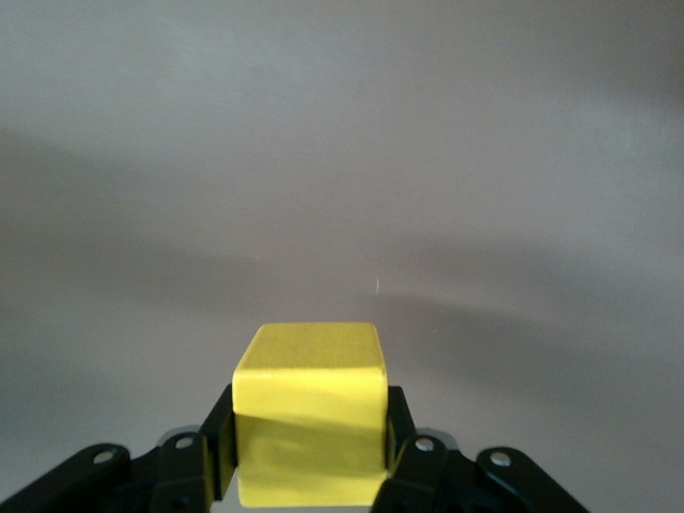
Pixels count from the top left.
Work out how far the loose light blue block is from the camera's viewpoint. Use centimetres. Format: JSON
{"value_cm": null}

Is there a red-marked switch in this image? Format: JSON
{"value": false}

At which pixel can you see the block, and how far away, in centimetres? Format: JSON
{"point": [311, 410], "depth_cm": 14.1}

